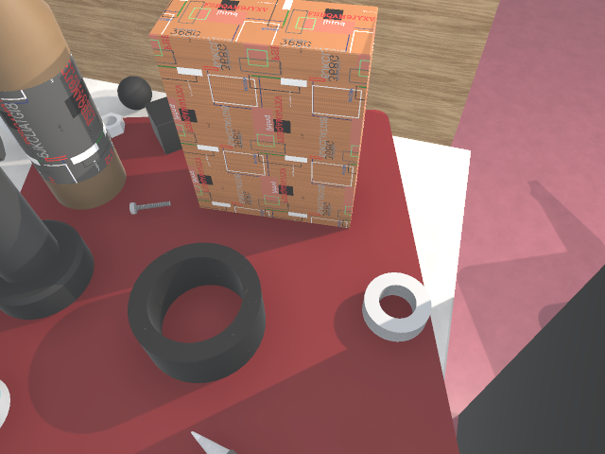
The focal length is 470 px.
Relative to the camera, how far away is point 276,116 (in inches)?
14.62

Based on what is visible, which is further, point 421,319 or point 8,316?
point 8,316

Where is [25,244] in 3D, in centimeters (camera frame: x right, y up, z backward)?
(-21.9, -1.4, -37.4)

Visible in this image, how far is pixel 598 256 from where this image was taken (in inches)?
61.07

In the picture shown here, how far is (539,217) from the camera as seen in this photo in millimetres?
1649

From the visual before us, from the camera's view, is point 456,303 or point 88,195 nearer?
point 88,195

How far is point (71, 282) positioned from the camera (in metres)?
0.410

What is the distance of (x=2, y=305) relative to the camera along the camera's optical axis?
39.5 centimetres

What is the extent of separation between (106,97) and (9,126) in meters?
0.207

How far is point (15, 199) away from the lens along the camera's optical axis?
35.5 cm

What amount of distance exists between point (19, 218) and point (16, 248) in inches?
1.01

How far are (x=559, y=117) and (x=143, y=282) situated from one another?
2.028 m

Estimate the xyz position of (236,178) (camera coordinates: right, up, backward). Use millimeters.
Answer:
(-61, 46, -441)

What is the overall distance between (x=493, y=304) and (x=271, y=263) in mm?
1198

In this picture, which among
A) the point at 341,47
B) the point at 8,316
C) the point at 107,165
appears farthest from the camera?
the point at 107,165

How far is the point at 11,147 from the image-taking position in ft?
1.797

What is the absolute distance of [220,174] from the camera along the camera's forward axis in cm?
44.1
